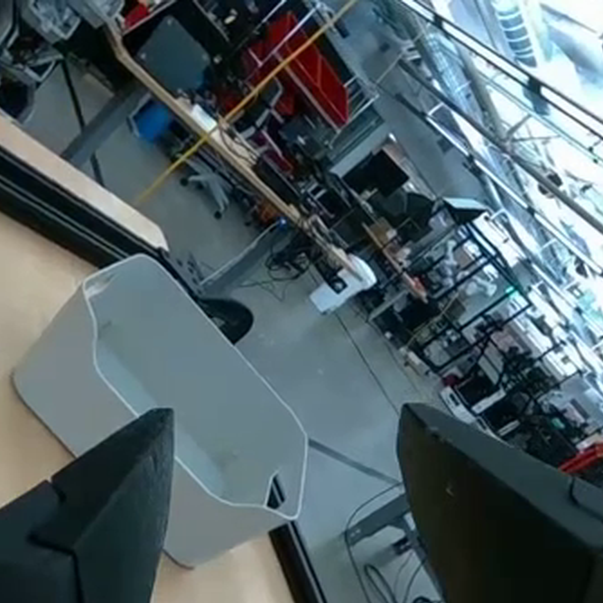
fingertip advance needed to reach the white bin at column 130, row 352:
33.8 centimetres.
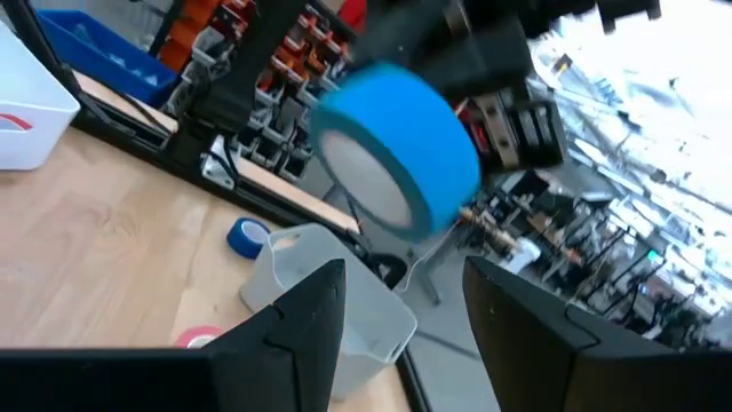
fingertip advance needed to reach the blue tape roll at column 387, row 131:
1.1 centimetres.
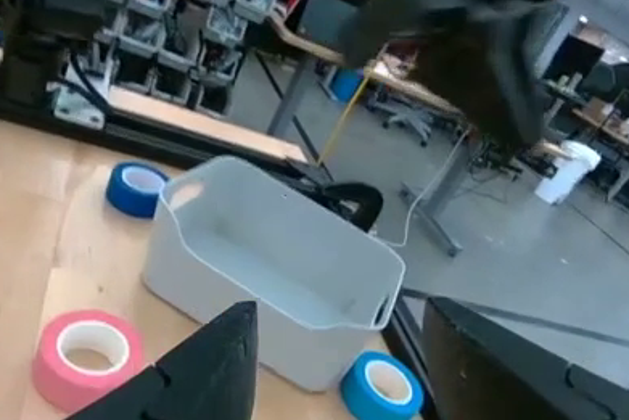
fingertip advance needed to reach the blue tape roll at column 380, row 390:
23.7 centimetres.
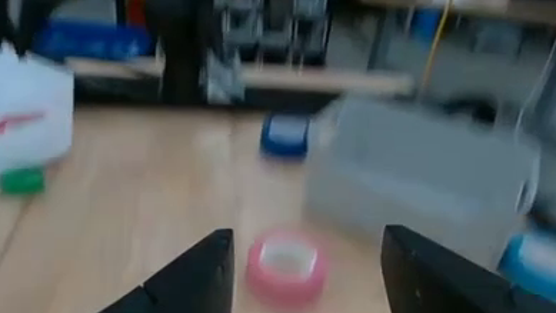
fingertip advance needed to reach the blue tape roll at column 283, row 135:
41.6 centimetres.
